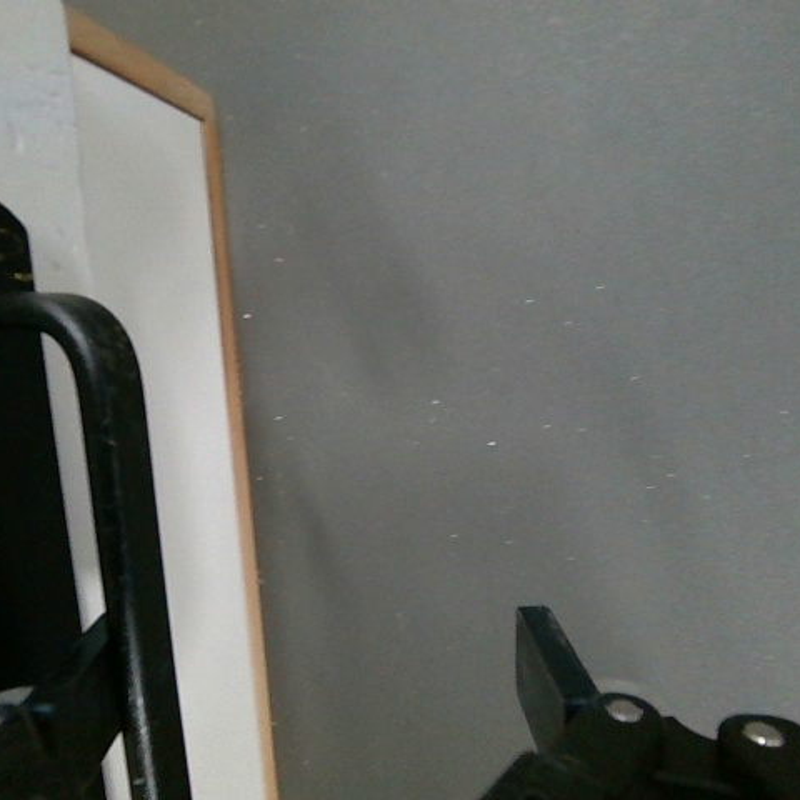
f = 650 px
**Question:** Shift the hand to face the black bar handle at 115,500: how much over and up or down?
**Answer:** To face the black bar handle at 115,500 head-on, the hand should translate 36 mm to the left and 49 mm up.

